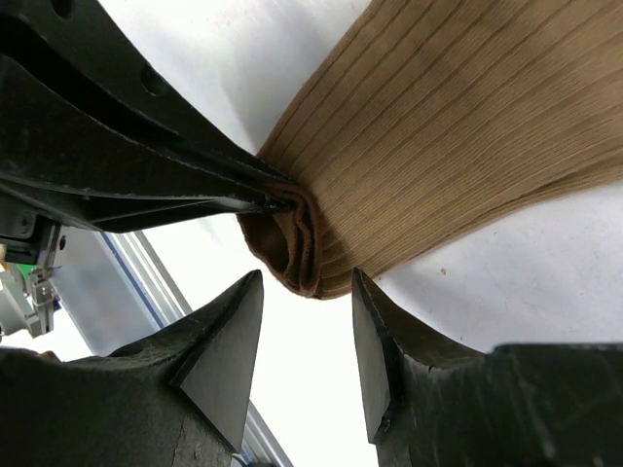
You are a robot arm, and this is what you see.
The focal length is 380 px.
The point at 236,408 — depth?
0.105 m
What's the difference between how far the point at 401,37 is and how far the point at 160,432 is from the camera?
0.061 m
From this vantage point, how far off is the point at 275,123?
0.175 m
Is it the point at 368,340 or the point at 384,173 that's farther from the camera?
the point at 384,173
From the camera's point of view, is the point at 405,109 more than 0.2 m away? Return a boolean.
false
